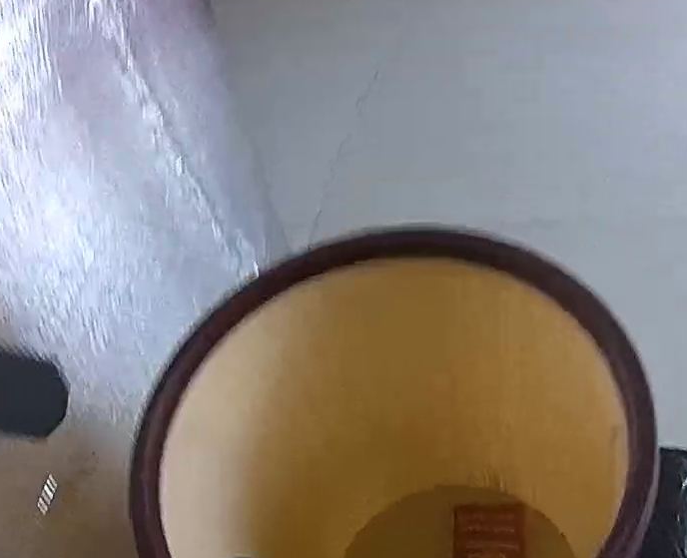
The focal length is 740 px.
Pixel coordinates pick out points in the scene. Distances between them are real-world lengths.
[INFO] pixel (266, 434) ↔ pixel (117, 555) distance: 13.2 cm
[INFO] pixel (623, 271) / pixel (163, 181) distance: 72.4 cm
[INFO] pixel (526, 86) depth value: 137.3 cm
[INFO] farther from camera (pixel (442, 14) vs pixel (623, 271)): pixel (442, 14)
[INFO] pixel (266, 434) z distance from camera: 44.4 cm
